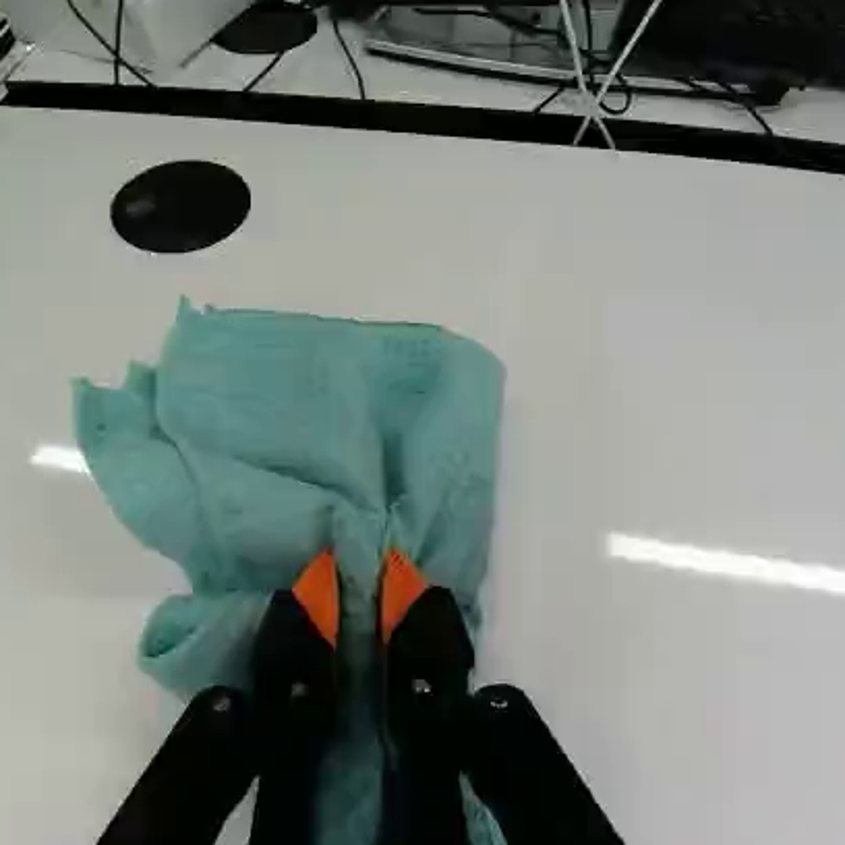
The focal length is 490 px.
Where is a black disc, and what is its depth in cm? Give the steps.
Location: (179, 208)
Opposite edges: (112, 207), (249, 207)
Apparent size = 249 - 112 = 137 px
Actual size ~ 8.9 cm
Distance = focal length * actual size / apparent size = 490 * 8.9 / 137 = 31.8 cm
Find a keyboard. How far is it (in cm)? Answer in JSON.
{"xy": [721, 25], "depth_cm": 34.4}
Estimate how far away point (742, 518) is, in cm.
22.4
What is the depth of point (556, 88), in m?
0.359
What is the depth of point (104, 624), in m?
0.207
